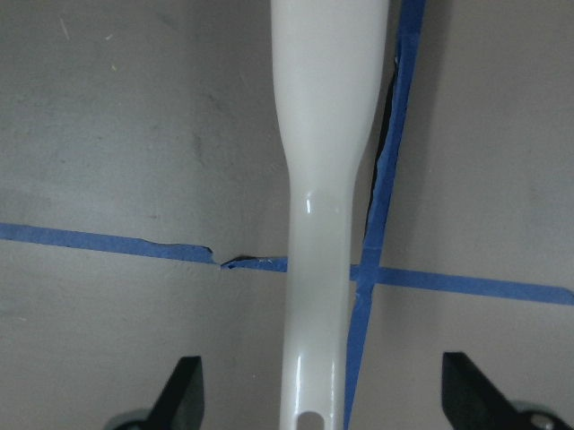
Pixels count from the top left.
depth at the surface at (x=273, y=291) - 23.1 cm
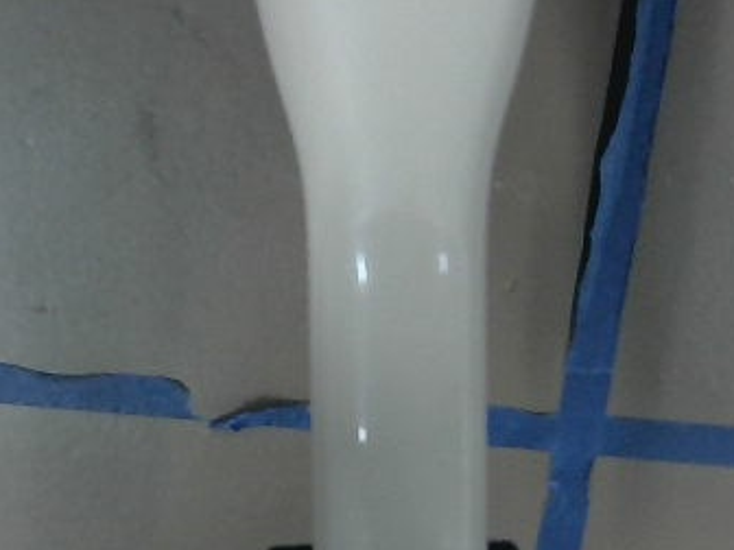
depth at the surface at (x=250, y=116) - 19.6 cm
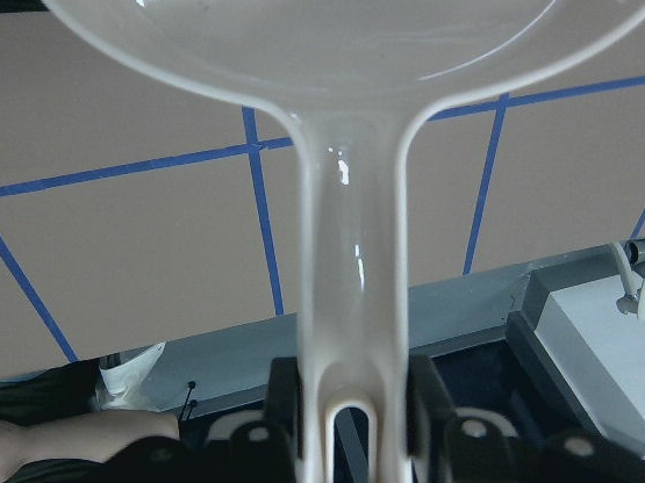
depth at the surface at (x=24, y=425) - 91.9 cm
